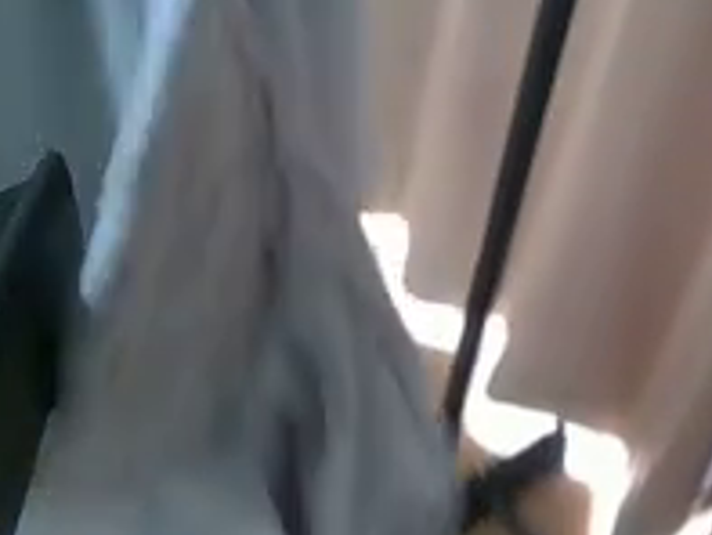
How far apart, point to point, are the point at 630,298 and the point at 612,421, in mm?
Approximately 162 mm.
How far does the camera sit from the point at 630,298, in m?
1.013 m or so.
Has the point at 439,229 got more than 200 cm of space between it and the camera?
Nope.
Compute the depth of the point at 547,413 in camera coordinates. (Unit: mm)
The depth is 1209 mm.
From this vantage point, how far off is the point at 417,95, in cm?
The depth is 115.2 cm.
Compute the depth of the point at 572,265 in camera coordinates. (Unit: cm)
Maybe 105.7 cm.
